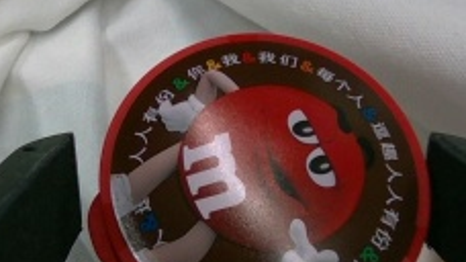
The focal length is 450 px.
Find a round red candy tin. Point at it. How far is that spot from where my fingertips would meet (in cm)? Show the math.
Where the fingertips would meet: at (246, 162), depth ≈ 11.2 cm
Round red candy tin: at (258, 213), depth ≈ 7.9 cm
Ahead = object depth − fingertip depth = 7.9 − 11.2 = -3.3 cm
Right of the fingertips ≈ 0.0 cm
Down from the fingertips ≈ 0.7 cm
Total distance = √(ahead² + right² + down²) = √((-3.3)² + 0.0² + 0.7²) = 3.4 cm
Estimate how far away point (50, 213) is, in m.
0.080
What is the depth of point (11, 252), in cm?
6.7
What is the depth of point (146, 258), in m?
0.078
